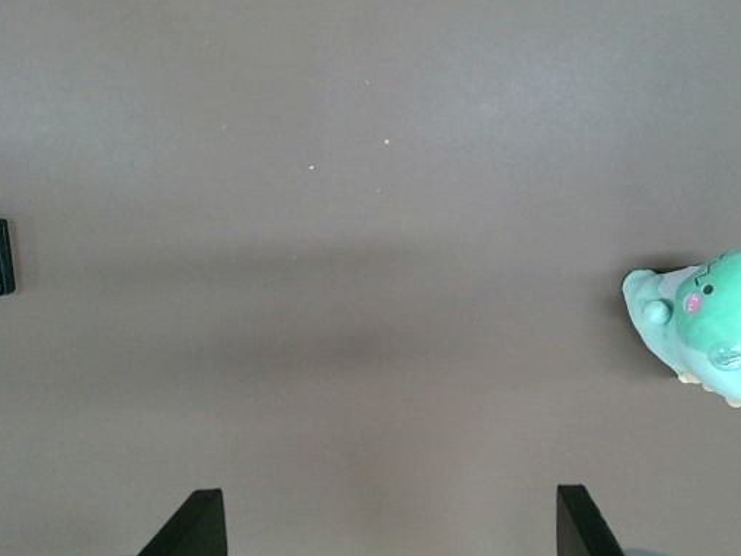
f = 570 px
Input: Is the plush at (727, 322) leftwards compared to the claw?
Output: nope
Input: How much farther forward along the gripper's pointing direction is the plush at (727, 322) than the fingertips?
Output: approx. 275 millimeters
